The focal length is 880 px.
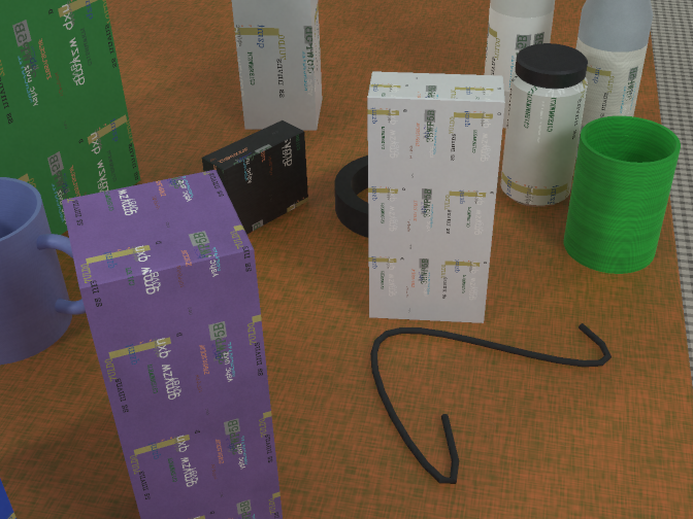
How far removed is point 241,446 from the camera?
442 millimetres

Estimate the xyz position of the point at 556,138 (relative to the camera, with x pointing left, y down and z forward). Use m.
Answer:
(-0.171, -0.099, 0.715)

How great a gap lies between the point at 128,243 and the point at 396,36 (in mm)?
743

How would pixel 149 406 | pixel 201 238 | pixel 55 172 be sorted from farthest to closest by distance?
pixel 55 172, pixel 149 406, pixel 201 238

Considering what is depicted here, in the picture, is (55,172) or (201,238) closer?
(201,238)

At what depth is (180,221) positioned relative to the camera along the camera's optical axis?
1.280 ft

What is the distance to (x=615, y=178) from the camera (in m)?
0.639

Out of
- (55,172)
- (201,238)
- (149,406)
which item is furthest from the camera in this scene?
(55,172)

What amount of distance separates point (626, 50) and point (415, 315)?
30.3 cm

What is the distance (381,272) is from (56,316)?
23.2 centimetres

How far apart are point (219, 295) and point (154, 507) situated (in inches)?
5.20

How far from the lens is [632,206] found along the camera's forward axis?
0.649 m

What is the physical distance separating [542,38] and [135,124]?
408 mm

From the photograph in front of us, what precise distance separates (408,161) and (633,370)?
0.214 meters

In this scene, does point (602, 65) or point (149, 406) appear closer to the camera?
point (149, 406)

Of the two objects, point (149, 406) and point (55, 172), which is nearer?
point (149, 406)

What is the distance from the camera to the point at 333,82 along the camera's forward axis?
3.153ft

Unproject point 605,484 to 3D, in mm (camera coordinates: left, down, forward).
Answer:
(-156, 136, 527)

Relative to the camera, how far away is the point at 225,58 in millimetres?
1016

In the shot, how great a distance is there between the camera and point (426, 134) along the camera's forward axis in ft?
1.818

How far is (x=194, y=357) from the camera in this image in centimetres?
39.7

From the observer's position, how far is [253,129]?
2.891 ft

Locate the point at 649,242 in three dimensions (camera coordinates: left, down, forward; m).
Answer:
(-0.234, -0.013, 0.676)
